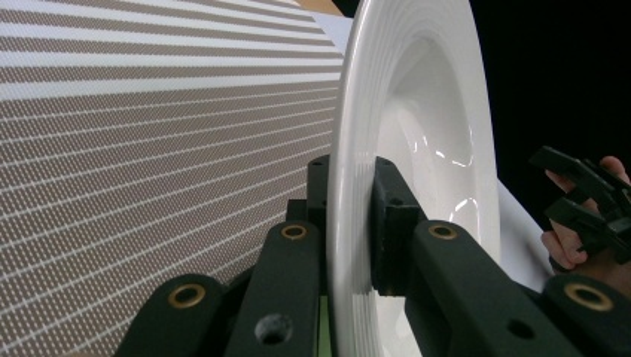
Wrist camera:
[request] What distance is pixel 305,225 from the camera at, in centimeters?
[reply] approximately 8.0 centimeters
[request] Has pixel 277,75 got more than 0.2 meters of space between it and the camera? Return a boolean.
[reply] true
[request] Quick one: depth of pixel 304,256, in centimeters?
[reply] approximately 6.8 centimeters
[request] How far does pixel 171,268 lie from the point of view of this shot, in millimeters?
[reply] approximately 163 millimeters
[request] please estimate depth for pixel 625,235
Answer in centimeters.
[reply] approximately 30.1 centimeters
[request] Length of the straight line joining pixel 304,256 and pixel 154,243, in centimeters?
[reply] approximately 12.7 centimeters
